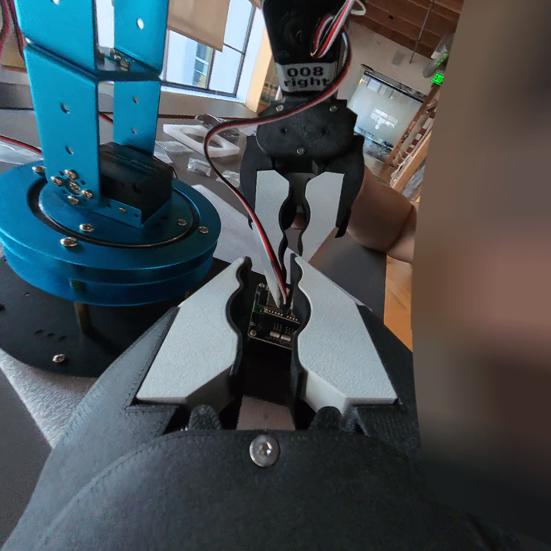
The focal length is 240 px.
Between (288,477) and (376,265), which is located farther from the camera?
(376,265)

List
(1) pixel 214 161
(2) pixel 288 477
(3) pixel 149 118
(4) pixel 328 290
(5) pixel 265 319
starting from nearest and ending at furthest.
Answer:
(2) pixel 288 477 → (4) pixel 328 290 → (3) pixel 149 118 → (5) pixel 265 319 → (1) pixel 214 161

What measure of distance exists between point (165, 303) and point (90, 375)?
6.8 centimetres

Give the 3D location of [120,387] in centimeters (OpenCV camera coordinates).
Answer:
(-4.2, 3.1, 6.5)

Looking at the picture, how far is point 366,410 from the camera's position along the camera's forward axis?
0.061 metres

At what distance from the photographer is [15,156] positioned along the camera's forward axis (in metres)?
0.270

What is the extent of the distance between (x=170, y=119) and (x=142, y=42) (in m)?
0.551

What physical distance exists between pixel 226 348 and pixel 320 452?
3.9 centimetres

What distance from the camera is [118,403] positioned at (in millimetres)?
62

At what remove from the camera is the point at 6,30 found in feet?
0.369

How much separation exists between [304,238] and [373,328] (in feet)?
0.321

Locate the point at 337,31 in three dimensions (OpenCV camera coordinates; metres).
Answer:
(0.032, -0.126, 0.129)

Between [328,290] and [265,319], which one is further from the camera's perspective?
[265,319]

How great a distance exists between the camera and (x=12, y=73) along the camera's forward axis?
44.3 cm

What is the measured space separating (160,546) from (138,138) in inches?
7.39

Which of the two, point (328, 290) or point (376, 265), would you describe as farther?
point (376, 265)

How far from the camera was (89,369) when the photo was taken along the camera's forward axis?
0.142 m

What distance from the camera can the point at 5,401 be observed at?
125 millimetres

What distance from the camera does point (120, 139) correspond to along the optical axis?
6.13 inches

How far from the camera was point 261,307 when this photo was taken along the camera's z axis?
198 millimetres

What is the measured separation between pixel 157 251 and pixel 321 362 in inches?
4.24

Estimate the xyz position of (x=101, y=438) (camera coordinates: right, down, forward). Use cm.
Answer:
(-4.0, 3.7, 5.5)

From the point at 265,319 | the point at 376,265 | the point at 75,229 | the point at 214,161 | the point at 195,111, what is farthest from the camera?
the point at 195,111
